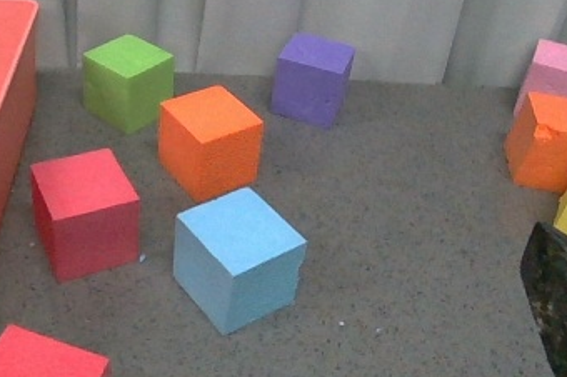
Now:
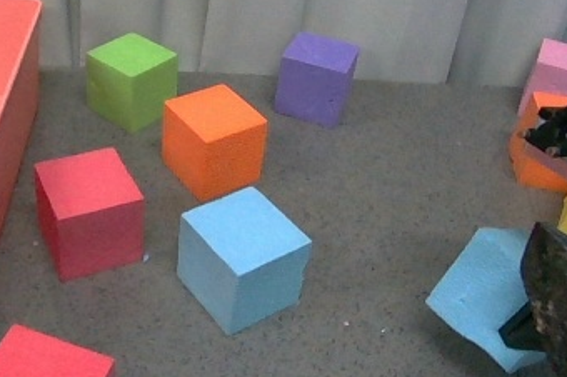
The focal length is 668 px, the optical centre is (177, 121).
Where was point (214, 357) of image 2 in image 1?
[209, 357]
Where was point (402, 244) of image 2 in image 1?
[398, 244]
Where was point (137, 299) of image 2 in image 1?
[133, 299]
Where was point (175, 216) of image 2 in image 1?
[171, 216]
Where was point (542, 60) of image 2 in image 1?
[538, 61]
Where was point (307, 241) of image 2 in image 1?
[302, 241]
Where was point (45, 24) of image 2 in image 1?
[42, 25]
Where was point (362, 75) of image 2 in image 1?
[358, 76]
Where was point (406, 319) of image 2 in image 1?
[400, 319]
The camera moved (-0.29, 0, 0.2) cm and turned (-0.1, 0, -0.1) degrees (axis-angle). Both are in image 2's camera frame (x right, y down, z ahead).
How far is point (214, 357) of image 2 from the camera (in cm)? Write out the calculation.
In image 1: (209, 357)
Lens distortion: small
Without the rotation = (209, 357) rotated by (0.1, 0, 0.1) degrees = (209, 356)
Disparity in x = 209 - 214 = -5 px, too small to triangulate
Estimated depth ≈ 41.5 cm
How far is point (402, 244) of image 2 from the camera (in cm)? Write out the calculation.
In image 1: (398, 244)
Lens distortion: small
Without the rotation = (398, 244) rotated by (0.1, 0, 0.1) degrees = (398, 243)
Disparity in x = 398 - 402 = -4 px, too small to triangulate
Estimated depth ≈ 51.1 cm
